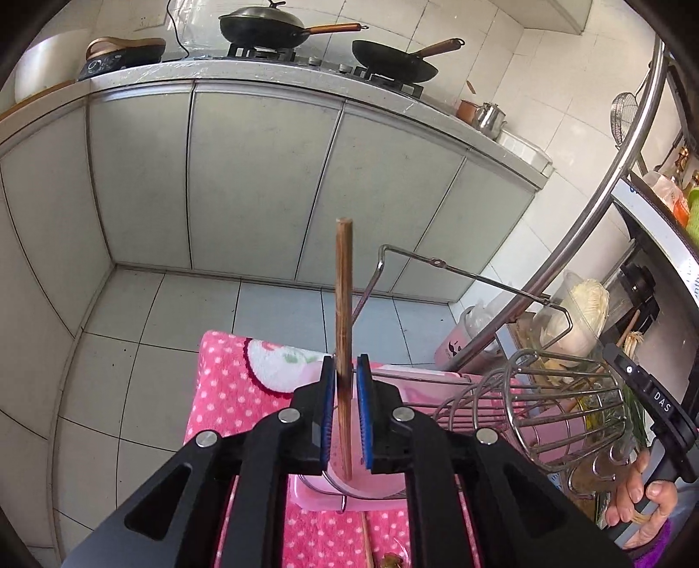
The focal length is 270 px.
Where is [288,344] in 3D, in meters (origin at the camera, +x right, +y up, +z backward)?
(-0.200, -0.163, -0.894)

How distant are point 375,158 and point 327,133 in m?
0.16

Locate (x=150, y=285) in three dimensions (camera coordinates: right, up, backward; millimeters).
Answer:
(-760, 43, -837)

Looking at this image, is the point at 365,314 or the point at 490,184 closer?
the point at 490,184

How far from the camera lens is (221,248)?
84.1cm

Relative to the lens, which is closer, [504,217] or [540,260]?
[540,260]

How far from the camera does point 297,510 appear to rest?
21.1 cm

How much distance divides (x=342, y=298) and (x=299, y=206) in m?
0.74

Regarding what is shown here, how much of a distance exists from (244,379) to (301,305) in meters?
0.75

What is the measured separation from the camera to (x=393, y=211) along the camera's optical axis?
82.8 cm

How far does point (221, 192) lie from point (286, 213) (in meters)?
0.21

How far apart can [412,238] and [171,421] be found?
980mm

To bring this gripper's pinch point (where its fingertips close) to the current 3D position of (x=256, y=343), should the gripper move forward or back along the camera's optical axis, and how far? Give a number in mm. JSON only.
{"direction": "forward", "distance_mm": 190}

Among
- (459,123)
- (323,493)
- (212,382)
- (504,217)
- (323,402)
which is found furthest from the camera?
(504,217)

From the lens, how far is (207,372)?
0.27 metres

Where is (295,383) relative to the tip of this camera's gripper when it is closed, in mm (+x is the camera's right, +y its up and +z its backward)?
(-60, -69, -173)

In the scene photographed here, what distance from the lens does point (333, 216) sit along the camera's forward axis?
32.12 inches

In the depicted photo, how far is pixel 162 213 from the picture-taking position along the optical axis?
0.69m

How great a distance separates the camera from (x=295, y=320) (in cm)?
96.8

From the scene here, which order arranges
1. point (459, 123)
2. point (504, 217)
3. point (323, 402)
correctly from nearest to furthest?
point (323, 402), point (459, 123), point (504, 217)

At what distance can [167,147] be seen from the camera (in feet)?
1.76

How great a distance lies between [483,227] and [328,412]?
3.353ft

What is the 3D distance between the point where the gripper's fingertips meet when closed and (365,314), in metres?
0.97

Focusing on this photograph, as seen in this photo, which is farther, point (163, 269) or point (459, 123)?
point (163, 269)

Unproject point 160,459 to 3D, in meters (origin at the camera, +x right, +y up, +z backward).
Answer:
(-0.511, -0.446, -0.500)

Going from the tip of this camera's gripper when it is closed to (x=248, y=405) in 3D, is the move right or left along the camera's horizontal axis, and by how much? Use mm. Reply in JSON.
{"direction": "left", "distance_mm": 109}

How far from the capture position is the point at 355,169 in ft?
2.30
